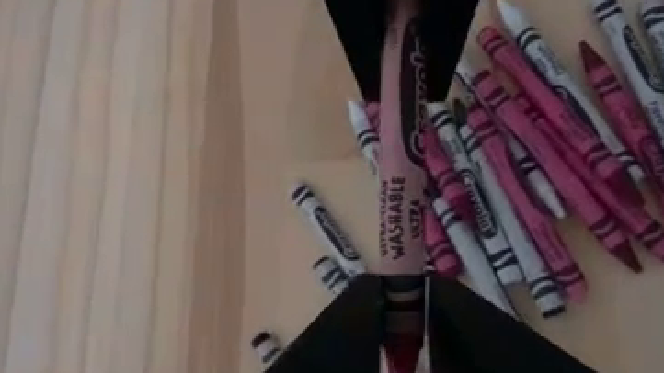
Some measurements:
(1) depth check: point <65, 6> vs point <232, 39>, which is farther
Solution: Point <65, 6> sits farther back.
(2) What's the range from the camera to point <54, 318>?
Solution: The depth is 30.8 centimeters.
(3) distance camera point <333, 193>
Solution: Roughly 25.7 centimeters.
